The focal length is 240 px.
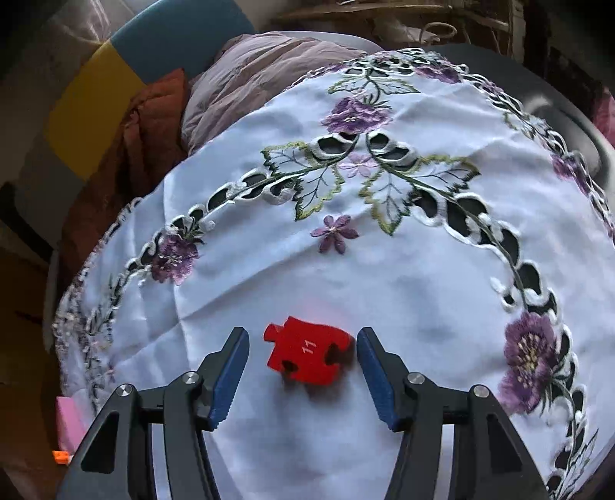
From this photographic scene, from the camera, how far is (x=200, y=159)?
22.8 centimetres

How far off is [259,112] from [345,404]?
28.1 centimetres

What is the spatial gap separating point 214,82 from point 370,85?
0.300m

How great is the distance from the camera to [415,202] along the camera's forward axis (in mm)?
133

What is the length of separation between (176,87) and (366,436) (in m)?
0.620

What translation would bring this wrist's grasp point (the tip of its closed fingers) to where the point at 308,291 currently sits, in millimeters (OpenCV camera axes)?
(2, -23, 10)

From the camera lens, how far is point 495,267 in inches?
4.05

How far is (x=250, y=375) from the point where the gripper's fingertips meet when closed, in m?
0.043

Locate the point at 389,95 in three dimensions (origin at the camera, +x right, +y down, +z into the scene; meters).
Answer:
(0.085, -0.168, 0.173)

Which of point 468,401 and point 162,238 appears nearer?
point 468,401

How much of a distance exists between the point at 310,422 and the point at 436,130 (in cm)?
22.6

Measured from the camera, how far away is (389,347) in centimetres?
11.3

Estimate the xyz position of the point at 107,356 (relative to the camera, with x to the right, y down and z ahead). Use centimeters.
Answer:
(-21.3, 9.5, 17.9)

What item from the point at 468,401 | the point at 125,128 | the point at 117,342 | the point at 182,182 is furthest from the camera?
the point at 125,128

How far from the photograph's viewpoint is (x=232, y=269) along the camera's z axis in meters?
0.160

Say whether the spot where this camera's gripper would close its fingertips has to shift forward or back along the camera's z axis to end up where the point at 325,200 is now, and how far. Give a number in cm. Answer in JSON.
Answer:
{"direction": "forward", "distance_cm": 2.5}

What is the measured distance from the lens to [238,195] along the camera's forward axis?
0.183m

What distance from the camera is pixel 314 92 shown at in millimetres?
204

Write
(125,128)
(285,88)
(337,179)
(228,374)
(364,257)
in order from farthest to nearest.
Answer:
(125,128) > (285,88) > (337,179) > (364,257) > (228,374)

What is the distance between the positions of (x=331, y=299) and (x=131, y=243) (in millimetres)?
237

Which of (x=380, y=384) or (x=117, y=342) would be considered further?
(x=117, y=342)

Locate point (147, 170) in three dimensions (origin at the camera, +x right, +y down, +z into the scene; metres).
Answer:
(-0.305, -0.194, 0.363)

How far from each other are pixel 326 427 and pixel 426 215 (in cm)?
13.6

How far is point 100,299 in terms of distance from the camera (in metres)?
0.216

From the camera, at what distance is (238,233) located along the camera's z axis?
17.0 centimetres

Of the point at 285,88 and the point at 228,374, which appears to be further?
the point at 285,88

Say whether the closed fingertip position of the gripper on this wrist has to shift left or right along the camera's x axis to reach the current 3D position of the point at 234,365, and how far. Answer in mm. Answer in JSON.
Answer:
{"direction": "left", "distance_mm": 30}
